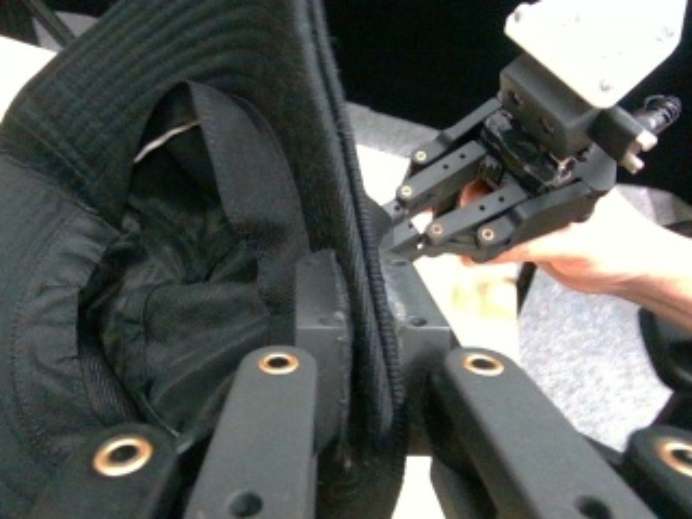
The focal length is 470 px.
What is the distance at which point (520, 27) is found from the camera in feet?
0.659

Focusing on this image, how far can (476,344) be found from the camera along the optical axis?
12.75 inches

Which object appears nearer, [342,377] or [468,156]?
[342,377]

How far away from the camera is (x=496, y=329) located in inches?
13.25

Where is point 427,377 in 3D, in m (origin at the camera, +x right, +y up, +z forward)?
(0.013, -0.020, 0.080)

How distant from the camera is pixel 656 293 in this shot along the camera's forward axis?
11.81 inches

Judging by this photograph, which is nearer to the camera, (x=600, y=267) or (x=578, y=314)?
(x=600, y=267)

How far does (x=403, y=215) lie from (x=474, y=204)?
1.29 inches

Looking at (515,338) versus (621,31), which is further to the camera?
(515,338)

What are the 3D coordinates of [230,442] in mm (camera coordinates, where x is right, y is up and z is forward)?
(-14, -22, 56)

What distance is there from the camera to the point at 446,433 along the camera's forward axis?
0.074 metres

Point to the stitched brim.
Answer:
[14,325]

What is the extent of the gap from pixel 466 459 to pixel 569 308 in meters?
1.417

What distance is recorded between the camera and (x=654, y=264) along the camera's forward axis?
28.1 centimetres

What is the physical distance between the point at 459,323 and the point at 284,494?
0.972ft

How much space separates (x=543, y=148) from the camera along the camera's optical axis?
22.7cm

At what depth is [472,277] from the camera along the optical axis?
0.364m

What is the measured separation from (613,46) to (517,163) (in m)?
0.058
